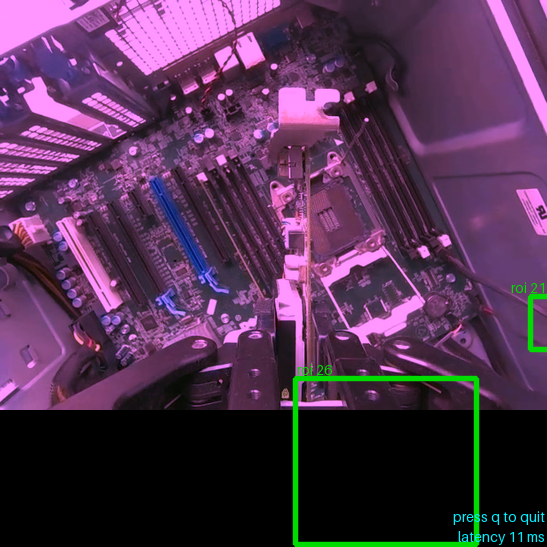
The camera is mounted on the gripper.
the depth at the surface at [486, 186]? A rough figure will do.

22 centimeters.

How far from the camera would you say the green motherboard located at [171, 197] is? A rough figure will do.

29 centimeters.

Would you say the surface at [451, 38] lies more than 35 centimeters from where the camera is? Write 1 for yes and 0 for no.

0

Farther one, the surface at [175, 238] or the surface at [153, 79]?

The surface at [175, 238].

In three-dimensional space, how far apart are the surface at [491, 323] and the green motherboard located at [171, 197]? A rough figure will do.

31 centimeters.

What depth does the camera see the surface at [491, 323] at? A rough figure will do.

30 centimeters.

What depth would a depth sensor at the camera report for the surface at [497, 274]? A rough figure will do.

26 centimeters.

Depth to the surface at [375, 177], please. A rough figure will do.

29 centimeters.

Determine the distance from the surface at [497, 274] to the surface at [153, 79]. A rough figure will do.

30 centimeters.

